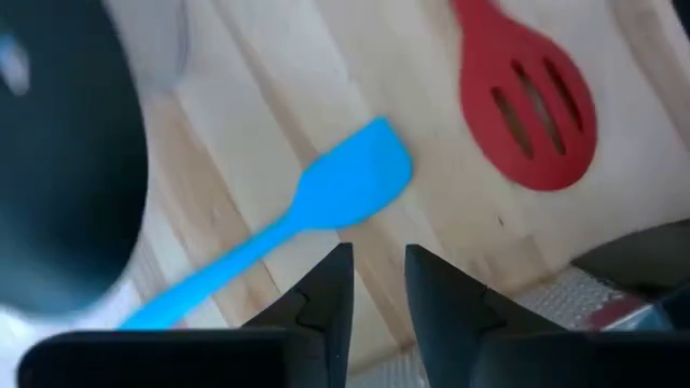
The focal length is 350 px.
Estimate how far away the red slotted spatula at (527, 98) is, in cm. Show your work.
Actual span ≈ 7.9 cm
Edge pixels: (519, 23), (537, 190)
Apparent span = sqrt((537 - 519)^2 + (190 - 23)^2) = 168 px
Distance from the camera = focal length * actual span / apparent span = 350 * 7.9 / 168 = 16.5 cm
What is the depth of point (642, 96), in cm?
15.9
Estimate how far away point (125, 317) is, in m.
0.214
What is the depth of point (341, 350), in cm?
7.6
